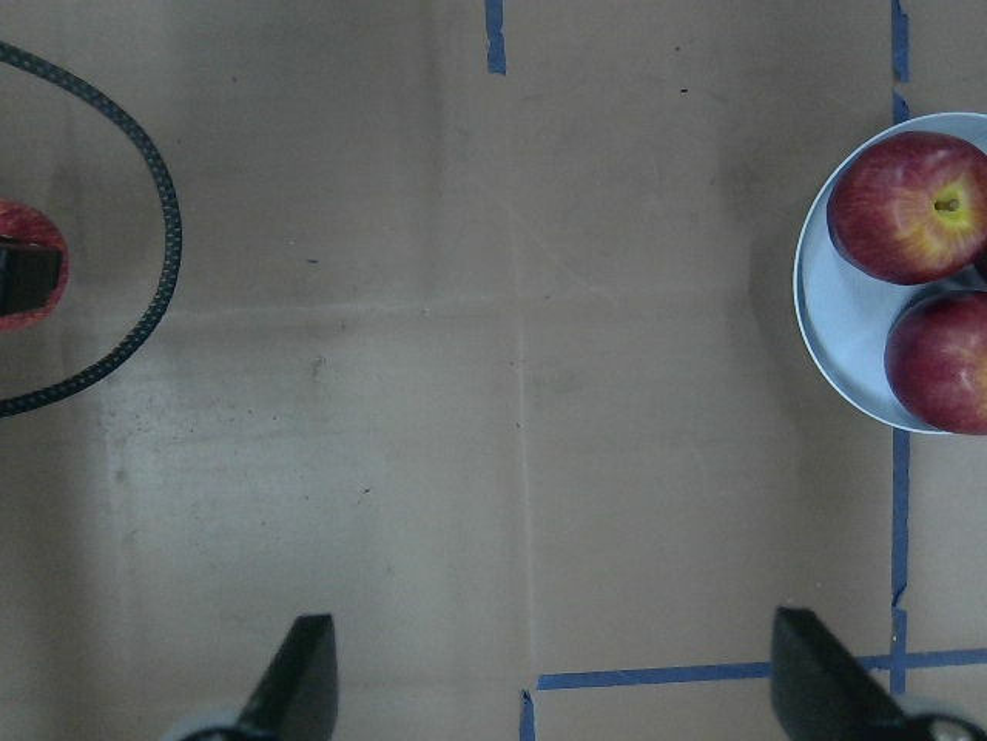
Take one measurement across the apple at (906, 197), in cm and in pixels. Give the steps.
Real size ≈ 7.8 cm
Edges: (906, 131), (906, 284)
Apparent size = 284 − 131 = 153 px
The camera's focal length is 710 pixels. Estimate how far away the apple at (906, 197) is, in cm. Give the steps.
Distance from the camera = focal length × real size / apparent size = 710 × 7.8 / 153 = 36.2 cm
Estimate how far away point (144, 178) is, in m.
0.41
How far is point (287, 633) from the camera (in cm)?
44.9
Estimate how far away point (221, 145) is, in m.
0.41
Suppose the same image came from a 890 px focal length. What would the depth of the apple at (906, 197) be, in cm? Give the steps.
Distance from the camera = focal length × real size / apparent size = 890 × 7.8 / 153 = 45.4 cm
